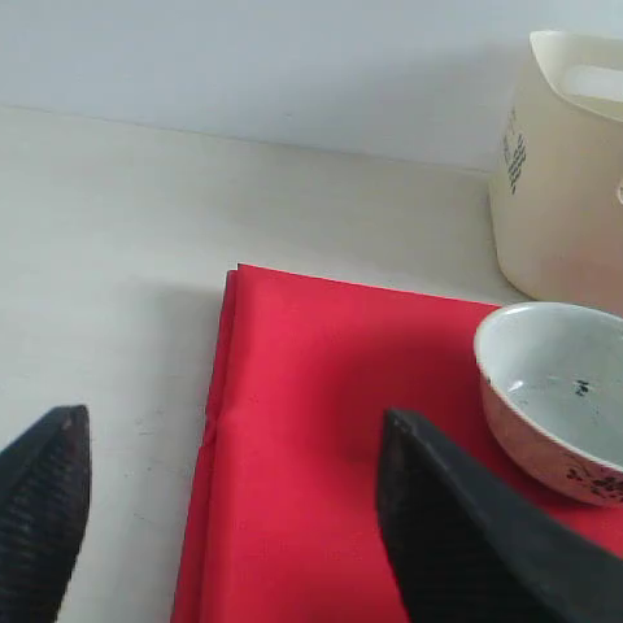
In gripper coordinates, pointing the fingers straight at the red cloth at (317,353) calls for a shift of 47 mm to the right and 100 mm down.
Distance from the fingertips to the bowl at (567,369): 309 mm.
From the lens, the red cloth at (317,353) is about 378 mm away.
